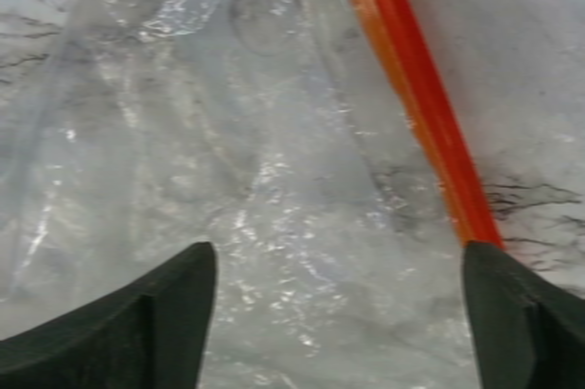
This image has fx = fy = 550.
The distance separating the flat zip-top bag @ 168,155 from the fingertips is 11 cm.
